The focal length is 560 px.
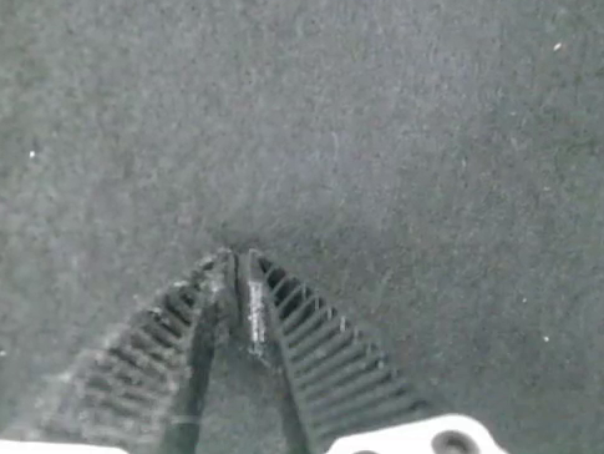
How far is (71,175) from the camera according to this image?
117mm

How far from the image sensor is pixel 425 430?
7.9 cm

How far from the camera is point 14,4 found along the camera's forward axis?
11.0cm

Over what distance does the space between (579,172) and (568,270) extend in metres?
0.023

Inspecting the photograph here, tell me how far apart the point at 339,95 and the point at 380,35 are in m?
0.016

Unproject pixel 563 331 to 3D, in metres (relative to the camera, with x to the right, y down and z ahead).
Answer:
(0.063, 0.025, 0.141)

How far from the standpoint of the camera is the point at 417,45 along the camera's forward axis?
12.5cm

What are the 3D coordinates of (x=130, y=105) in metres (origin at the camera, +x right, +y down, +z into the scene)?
(-0.036, -0.026, 0.117)

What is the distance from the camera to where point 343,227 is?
0.128 metres

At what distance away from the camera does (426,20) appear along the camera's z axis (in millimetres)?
124

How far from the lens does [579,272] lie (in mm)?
139

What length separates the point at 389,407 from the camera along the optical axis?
8.5cm

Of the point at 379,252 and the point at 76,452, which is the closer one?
the point at 76,452

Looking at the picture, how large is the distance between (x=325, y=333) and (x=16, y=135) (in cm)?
7.4

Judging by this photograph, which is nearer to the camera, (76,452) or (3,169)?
(76,452)

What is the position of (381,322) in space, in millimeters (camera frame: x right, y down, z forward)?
(18, 22, 133)

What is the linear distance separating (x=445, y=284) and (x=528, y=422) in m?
0.041

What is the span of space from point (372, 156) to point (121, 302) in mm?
64

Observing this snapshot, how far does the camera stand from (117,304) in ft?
0.400
